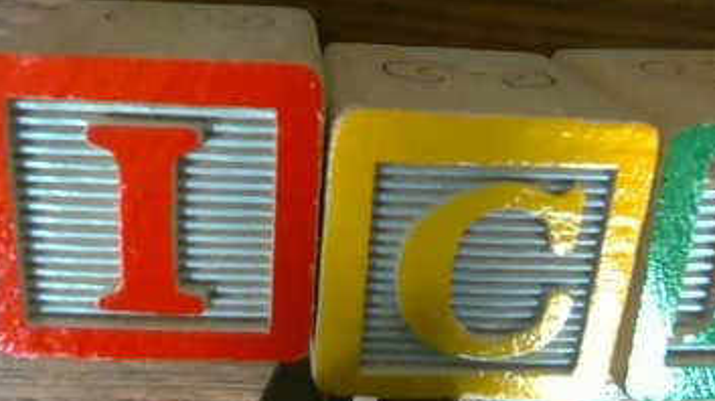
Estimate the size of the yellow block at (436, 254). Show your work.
Actual size ≈ 2.9 cm
Endpoints: (324, 247), (631, 268)
Apparent size = √((631 − 324)² + (268 − 247)²) = 308 px
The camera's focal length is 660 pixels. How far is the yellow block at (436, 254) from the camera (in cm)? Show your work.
Distance = focal length × actual size / apparent size = 660 × 2.9 / 308 = 6.2 cm
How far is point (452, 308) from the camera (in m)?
0.06
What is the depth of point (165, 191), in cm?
5.9
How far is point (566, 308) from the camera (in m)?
0.06
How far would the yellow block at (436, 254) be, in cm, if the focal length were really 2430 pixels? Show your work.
Distance = focal length × actual size / apparent size = 2430 × 2.9 / 308 = 22.9 cm
